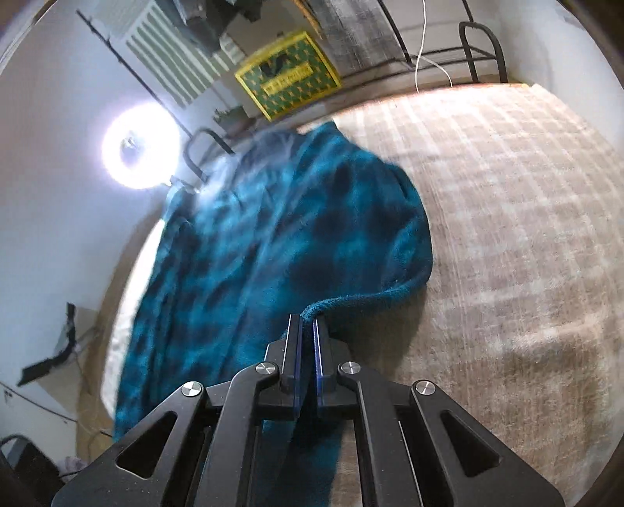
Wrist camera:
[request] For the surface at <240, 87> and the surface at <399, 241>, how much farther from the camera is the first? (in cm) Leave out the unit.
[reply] 63.6
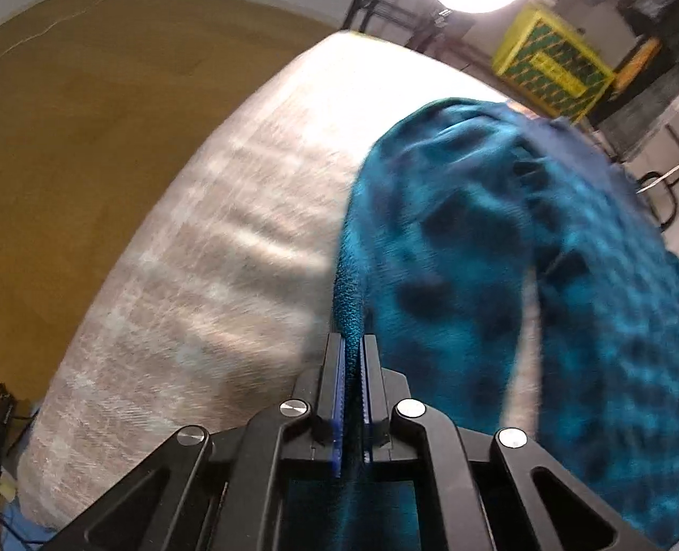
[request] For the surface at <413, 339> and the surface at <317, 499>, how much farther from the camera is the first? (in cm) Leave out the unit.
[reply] 5.0
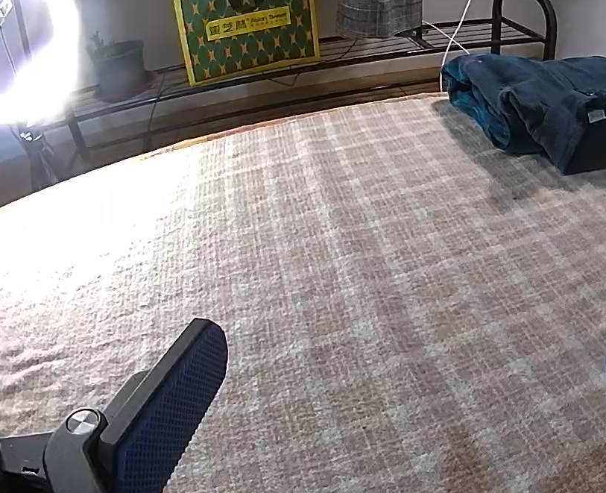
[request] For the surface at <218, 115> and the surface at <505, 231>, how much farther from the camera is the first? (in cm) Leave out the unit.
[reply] 98.8
